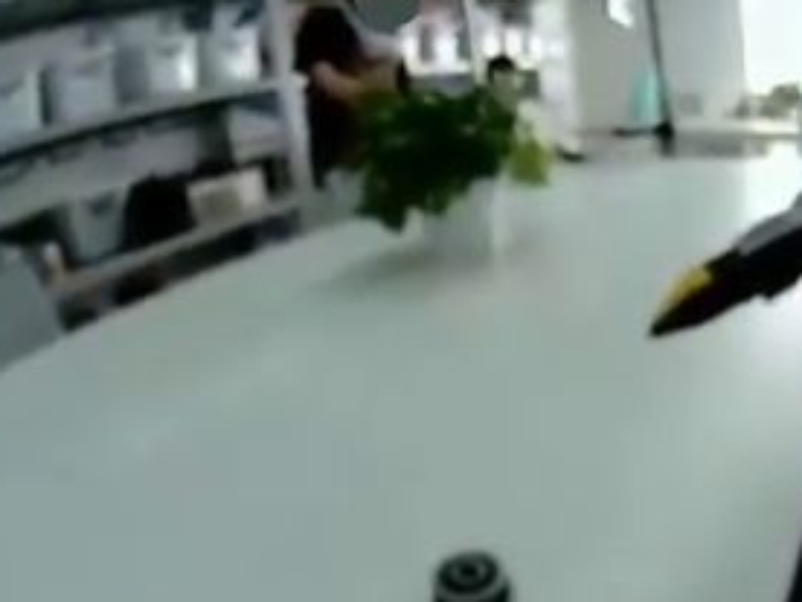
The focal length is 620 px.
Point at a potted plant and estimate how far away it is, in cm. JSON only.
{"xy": [434, 152], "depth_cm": 88.8}
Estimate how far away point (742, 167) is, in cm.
163.5
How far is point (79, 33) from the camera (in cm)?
194.4
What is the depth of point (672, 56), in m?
4.725
